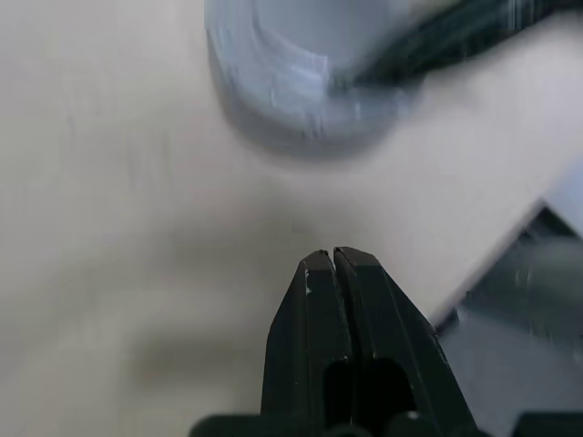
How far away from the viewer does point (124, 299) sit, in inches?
roughly 4.5 in
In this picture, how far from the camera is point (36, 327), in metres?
roughly 0.107 m
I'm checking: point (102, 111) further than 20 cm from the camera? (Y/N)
N
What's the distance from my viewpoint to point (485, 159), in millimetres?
roughly 174 mm
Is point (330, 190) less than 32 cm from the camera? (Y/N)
Y
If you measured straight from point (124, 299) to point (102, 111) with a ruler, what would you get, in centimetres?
roughly 7.7 cm
